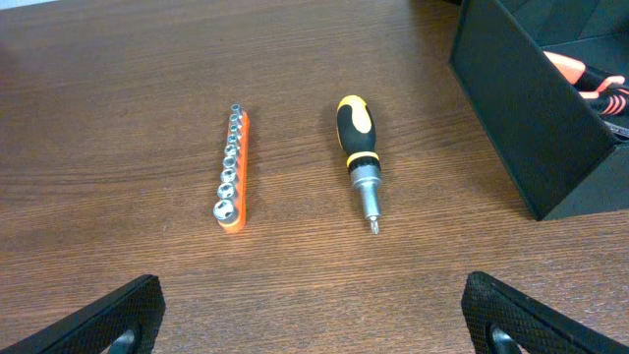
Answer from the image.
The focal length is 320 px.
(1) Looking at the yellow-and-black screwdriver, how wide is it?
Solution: 23 mm
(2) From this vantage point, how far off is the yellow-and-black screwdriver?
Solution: 248 mm
